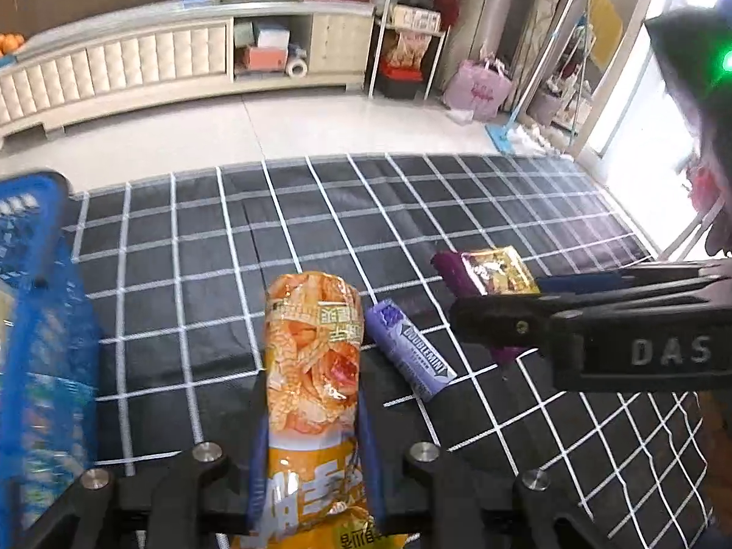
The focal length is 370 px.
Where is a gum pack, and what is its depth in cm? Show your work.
Position in the image: (408, 350)
Edge pixels: (391, 362), (423, 335)
Size in pixels = sqrt((423 - 391)**2 + (362 - 335)**2) = 42 px
True size ~ 2.9 cm
Depth = focal length * true size / size in pixels = 370 * 2.9 / 42 = 25.5 cm
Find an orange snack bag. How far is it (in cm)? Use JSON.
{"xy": [313, 368], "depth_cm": 10.3}
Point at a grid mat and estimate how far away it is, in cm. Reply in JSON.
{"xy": [198, 264], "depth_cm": 31.0}
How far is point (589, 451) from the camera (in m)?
0.225
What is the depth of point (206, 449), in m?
0.078
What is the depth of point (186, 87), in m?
1.293
